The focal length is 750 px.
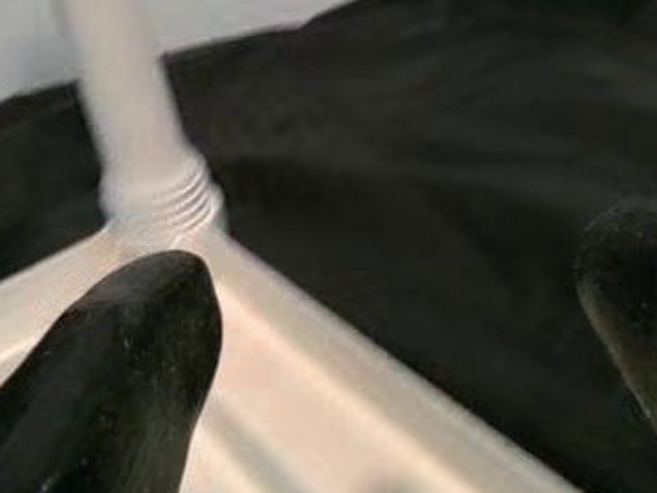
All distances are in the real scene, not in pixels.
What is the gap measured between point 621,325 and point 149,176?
0.281 metres

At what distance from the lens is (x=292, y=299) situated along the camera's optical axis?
12.00 inches

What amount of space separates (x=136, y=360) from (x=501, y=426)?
207mm

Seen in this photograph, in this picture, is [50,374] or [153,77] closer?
[50,374]

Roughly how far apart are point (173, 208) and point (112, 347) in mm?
283

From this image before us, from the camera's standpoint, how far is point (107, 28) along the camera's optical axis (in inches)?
12.10

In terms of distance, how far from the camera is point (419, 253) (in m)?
0.349

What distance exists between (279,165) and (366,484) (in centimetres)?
22.3

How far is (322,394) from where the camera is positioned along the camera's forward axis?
27.4cm

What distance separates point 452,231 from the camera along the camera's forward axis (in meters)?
0.360

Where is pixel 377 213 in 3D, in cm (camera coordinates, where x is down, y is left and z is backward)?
(-1.7, -2.5, -38.1)

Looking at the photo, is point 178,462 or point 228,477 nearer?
point 178,462

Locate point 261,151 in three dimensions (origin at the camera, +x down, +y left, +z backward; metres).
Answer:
(-0.057, 0.040, -0.442)

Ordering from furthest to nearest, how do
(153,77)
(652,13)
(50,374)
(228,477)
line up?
(652,13) > (153,77) > (228,477) > (50,374)

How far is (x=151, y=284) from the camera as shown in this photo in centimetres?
8.6

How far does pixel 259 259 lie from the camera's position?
0.360 meters

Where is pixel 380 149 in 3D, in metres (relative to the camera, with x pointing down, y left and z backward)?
(-0.057, -0.030, -0.432)

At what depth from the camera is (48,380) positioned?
0.223 feet

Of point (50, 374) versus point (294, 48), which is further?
point (294, 48)

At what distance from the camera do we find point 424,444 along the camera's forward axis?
0.824 feet

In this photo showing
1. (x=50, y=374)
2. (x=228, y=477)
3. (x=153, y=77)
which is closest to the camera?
(x=50, y=374)

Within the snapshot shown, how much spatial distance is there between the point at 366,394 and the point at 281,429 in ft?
0.105
